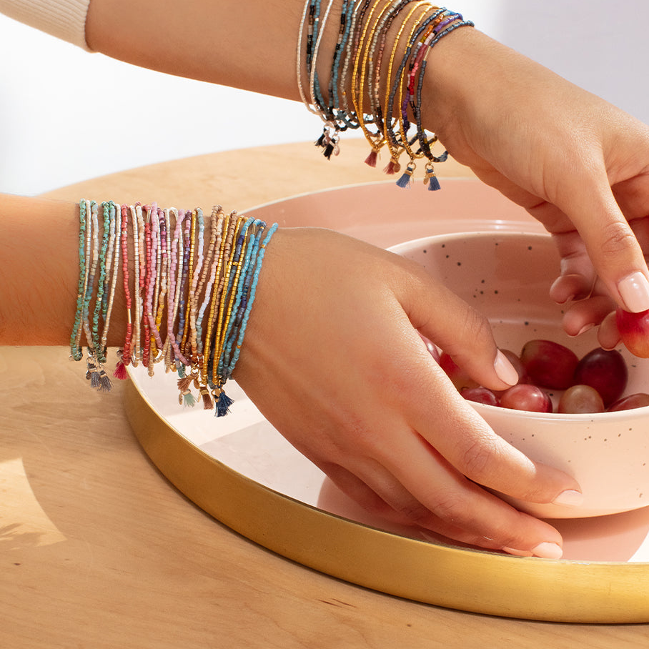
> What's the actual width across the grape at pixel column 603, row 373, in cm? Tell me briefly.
The real-world width of the grape at pixel column 603, row 373 is close to 1.9cm.
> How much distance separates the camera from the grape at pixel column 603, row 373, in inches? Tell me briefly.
The z-distance from the camera to the grape at pixel column 603, row 373 is 19.0in.
